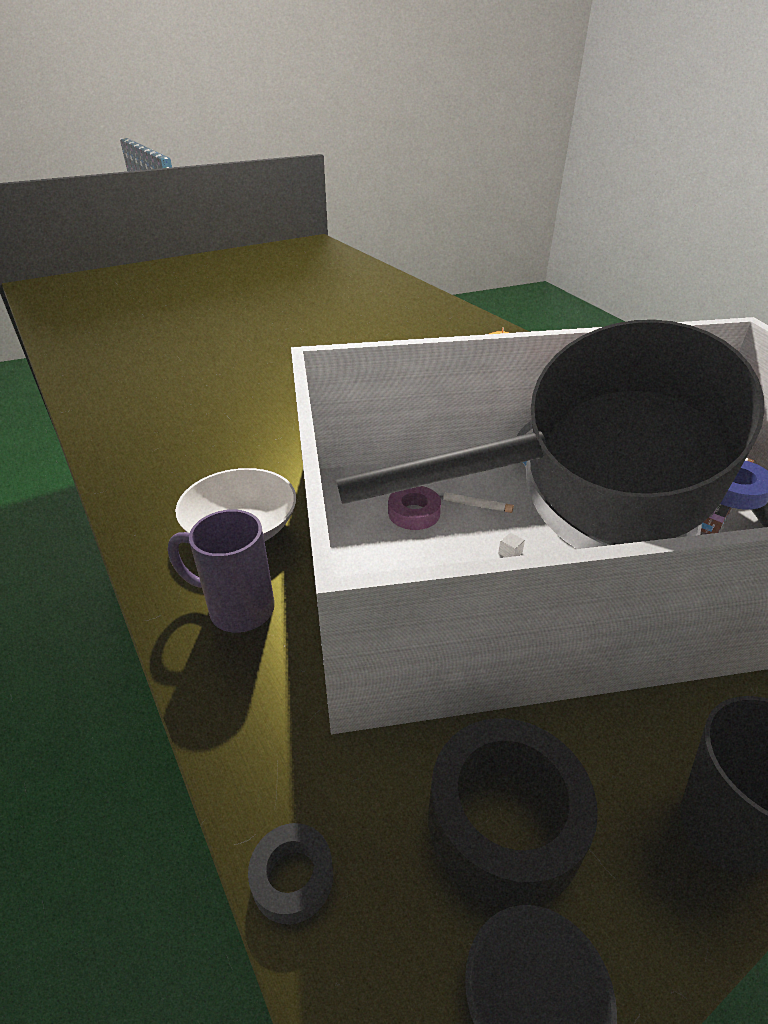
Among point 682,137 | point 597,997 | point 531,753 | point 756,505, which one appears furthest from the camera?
point 682,137

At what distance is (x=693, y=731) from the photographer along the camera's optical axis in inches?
19.57

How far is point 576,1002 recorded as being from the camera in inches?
13.92

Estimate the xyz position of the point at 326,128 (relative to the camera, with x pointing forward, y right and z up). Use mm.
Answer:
(3215, -312, 2084)

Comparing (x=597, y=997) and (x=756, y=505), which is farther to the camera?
(x=756, y=505)

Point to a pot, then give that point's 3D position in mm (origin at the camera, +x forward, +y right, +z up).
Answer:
[619,433], at (562, 224, 75)

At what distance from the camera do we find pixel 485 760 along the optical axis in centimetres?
45.3

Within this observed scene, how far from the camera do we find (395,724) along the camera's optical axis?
0.501 metres

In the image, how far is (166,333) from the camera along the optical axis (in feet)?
3.816

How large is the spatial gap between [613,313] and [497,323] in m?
3.009

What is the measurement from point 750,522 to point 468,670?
1.490 ft

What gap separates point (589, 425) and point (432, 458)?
0.624 ft

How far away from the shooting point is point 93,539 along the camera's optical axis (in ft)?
6.900

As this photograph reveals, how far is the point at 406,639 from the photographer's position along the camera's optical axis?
1.421 ft

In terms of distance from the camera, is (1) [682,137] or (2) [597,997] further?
(1) [682,137]

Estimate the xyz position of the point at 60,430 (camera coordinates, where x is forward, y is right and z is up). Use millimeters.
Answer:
(876, -479, 121)

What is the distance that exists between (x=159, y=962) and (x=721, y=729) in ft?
3.999

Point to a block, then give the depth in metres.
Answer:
(511,546), 0.644 metres

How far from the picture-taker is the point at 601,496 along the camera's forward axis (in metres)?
0.454
